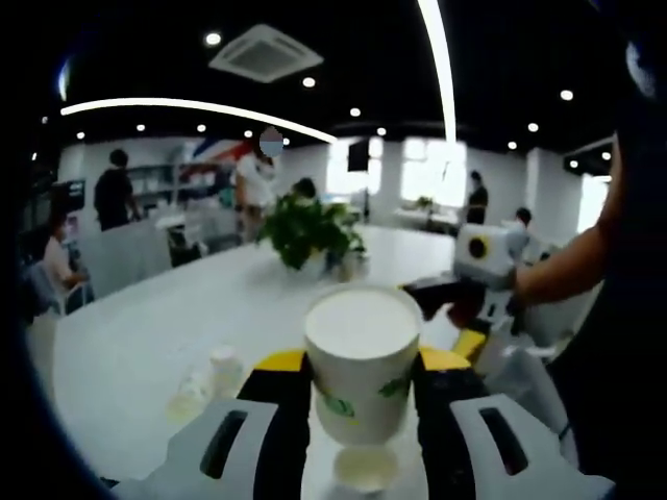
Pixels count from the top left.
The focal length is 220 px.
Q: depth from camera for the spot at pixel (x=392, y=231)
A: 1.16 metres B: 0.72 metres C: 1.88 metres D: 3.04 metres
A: C: 1.88 metres
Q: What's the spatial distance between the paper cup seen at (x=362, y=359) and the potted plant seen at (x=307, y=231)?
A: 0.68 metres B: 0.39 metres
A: A: 0.68 metres
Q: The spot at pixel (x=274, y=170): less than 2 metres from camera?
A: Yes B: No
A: A: Yes
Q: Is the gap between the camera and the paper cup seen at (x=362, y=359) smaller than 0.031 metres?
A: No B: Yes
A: A: No
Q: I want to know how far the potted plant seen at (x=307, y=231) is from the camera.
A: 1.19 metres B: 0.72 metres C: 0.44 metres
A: B: 0.72 metres
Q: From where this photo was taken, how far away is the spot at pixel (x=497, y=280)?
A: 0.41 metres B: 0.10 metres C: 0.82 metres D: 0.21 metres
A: D: 0.21 metres
